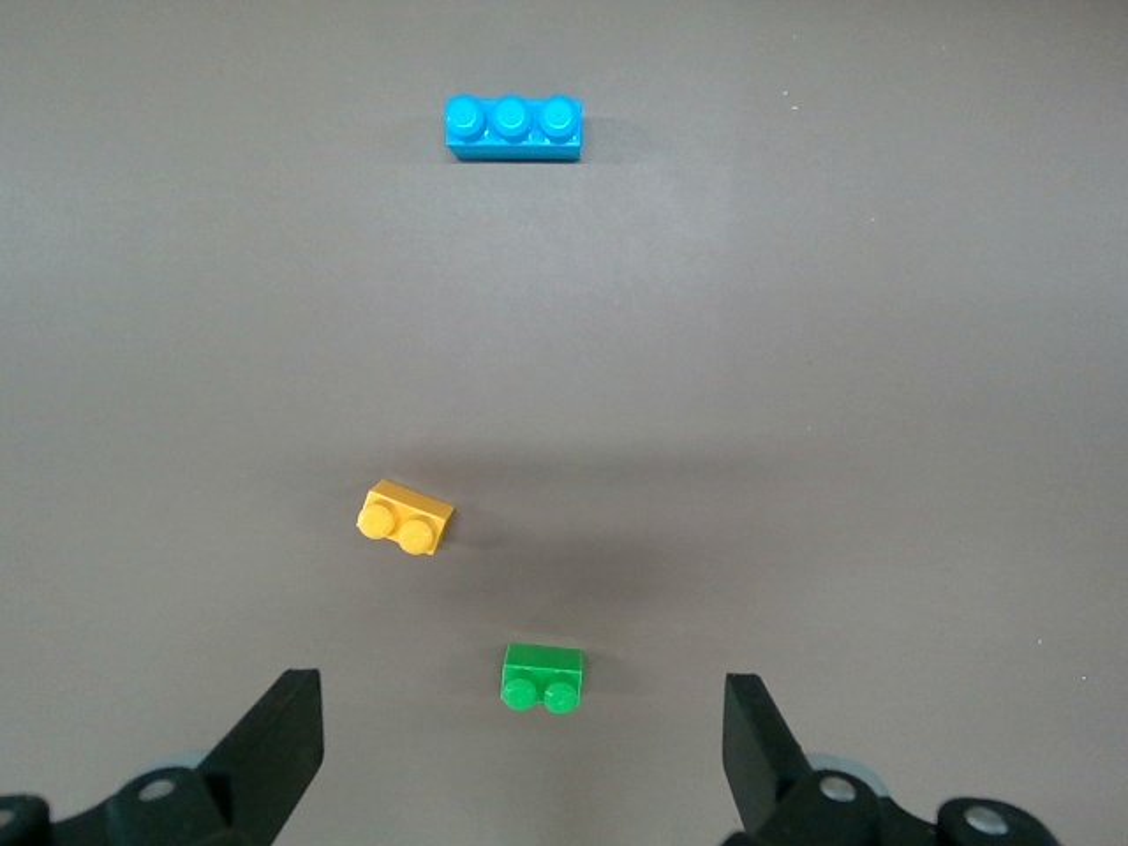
Distance of the yellow block from the lens? No need to be exact. Say it as you would aloud.
Twenty inches
Compared to 2 inches, is the yellow block wider? (yes/no)
Yes
Give me the range from the camera to the blue brick at column 512, row 126. No need to be exact. Say it as you would aloud.
Eighteen inches
How much distance separates the camera from the green brick at column 541, row 677? No need to be exact. Say it as you would aloud.
Twenty-one inches
